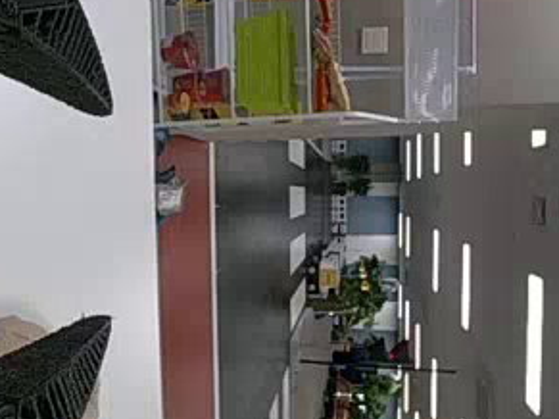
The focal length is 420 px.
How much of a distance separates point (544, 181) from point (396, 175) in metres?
6.58

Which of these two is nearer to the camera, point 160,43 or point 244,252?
point 160,43

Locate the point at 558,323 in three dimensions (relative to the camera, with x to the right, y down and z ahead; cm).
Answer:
(228.8, 94.1, 339.7)

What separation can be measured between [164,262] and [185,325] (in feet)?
1.72

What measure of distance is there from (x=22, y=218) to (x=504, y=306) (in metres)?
5.21

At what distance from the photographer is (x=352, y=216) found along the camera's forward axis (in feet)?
34.39

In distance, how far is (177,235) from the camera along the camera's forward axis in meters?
2.54

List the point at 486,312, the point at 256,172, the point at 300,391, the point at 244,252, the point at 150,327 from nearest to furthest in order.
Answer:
the point at 150,327 → the point at 244,252 → the point at 256,172 → the point at 486,312 → the point at 300,391

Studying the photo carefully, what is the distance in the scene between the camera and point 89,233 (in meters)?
0.42

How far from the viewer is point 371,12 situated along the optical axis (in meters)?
2.05

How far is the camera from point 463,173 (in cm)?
637.3

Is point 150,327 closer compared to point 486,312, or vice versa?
point 150,327

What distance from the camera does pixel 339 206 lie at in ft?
34.38

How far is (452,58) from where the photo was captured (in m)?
1.59

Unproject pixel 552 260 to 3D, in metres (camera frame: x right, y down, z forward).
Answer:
(2.303, 0.431, 3.501)

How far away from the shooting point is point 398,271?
10164mm

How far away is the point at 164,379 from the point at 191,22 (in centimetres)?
189.7

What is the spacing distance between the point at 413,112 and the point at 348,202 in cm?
898.7

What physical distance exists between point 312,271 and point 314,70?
7677 millimetres

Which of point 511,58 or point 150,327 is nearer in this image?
point 150,327

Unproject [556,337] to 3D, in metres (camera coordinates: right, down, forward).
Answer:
(2.305, 1.066, 3.442)

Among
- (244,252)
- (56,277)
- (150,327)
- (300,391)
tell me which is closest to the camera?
(56,277)

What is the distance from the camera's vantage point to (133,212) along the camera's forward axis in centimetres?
51.1
